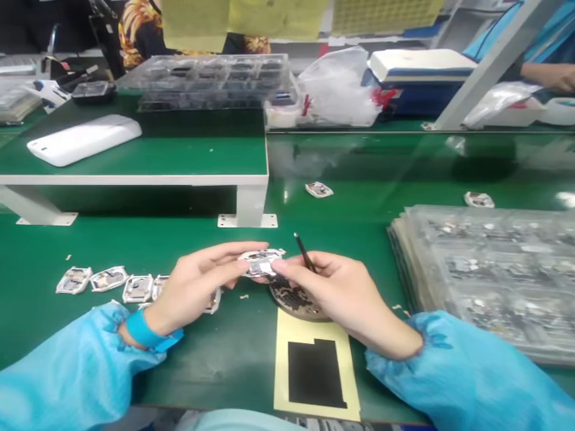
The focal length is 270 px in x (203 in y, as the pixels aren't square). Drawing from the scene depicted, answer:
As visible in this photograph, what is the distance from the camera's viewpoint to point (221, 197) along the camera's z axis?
466 millimetres

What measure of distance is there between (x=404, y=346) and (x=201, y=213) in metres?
0.387

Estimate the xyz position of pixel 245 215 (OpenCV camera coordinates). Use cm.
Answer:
(-6.7, 0.0, 40.7)

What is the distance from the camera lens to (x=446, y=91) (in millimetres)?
806

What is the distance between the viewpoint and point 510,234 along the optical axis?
1.384ft

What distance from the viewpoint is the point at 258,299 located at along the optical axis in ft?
1.128

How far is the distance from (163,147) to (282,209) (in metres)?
0.634

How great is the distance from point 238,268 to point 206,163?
20.0 cm

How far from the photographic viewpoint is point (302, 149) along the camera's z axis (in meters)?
0.814

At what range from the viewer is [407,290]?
0.381 metres

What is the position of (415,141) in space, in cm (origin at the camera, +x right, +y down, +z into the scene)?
(33.7, -26.7, 84.0)

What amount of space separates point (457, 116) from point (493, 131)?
0.485ft

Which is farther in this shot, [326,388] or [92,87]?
[92,87]

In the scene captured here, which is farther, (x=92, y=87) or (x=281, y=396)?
(x=92, y=87)

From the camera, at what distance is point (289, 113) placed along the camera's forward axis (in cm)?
72.6

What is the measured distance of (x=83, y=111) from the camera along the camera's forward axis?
465 millimetres

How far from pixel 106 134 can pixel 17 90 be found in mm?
734

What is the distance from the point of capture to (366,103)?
74.0 centimetres

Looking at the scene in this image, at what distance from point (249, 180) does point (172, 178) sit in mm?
99

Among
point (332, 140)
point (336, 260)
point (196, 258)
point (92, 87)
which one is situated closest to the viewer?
point (196, 258)

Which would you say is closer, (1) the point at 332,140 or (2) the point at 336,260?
(2) the point at 336,260

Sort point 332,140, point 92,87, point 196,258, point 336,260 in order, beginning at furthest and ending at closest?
point 332,140, point 92,87, point 336,260, point 196,258

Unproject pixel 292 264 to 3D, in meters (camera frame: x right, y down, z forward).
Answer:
(0.003, 0.067, 0.275)
